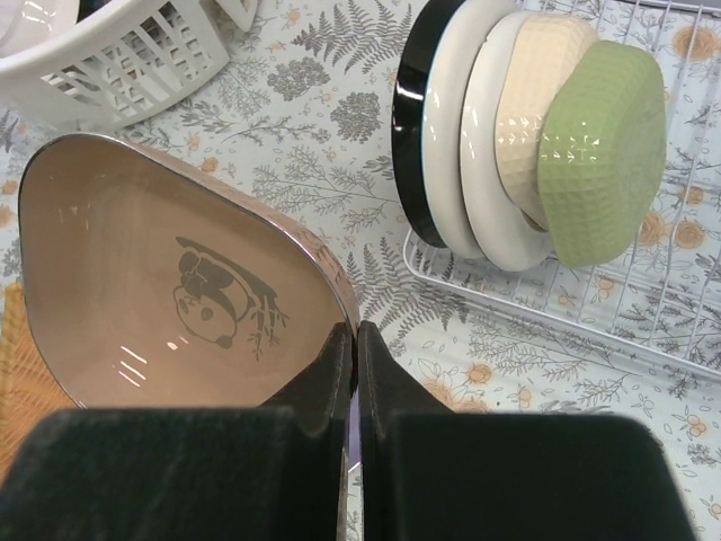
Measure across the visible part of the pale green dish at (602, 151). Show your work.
Real size: about 14.8 cm
Opposite edges: (601, 42), (601, 263)
Size in pixels = 263 - 42 = 221 px
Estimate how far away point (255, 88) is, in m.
0.523
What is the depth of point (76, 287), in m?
0.191
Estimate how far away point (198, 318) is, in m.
0.202
